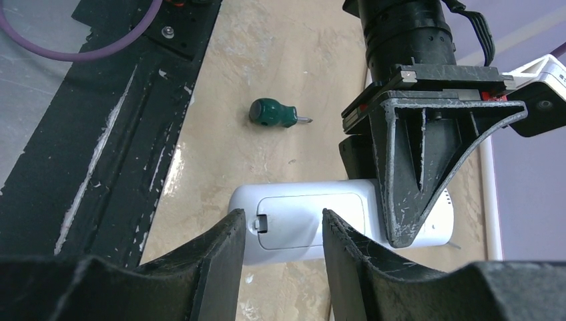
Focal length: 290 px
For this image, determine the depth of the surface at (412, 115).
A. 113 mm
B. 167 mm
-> B
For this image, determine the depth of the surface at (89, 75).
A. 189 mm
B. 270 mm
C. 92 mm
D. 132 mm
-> B
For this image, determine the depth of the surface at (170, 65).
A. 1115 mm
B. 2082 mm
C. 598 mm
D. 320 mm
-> D
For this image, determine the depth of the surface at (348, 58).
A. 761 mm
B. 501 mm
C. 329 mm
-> B
